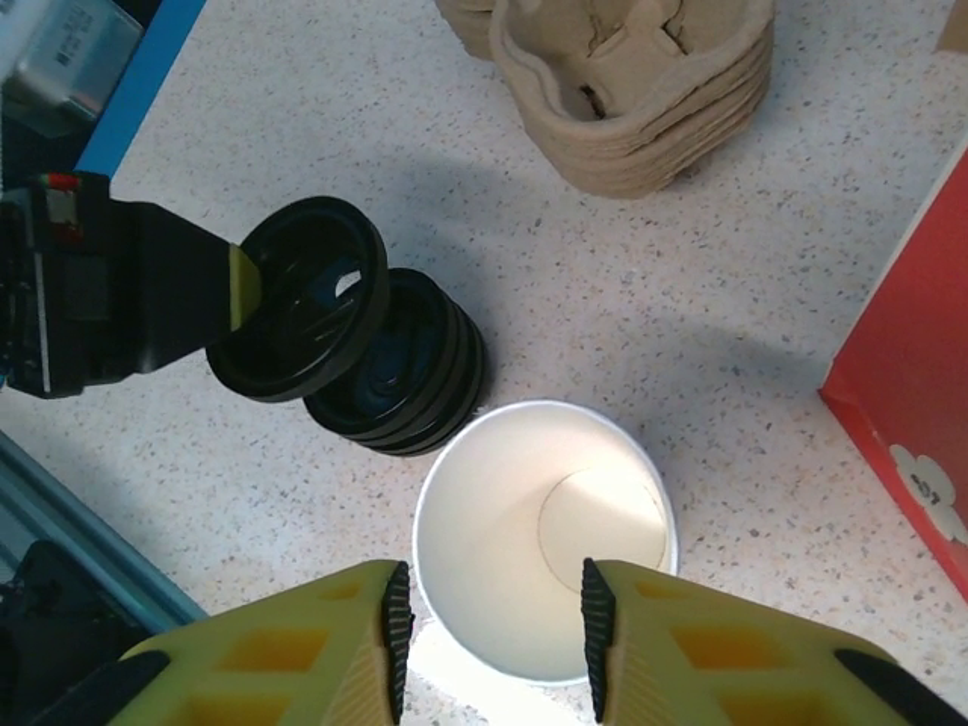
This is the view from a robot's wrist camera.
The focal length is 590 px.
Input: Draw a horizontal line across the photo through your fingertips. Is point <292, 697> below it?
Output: Yes.
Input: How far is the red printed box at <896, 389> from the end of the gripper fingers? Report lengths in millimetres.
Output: 148
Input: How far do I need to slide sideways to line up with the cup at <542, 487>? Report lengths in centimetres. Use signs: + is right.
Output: 2.5
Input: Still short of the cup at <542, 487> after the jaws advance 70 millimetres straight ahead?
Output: Yes.
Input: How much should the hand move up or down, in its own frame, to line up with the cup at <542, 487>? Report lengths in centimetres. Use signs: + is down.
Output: 10.6
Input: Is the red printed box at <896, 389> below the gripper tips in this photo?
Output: No.
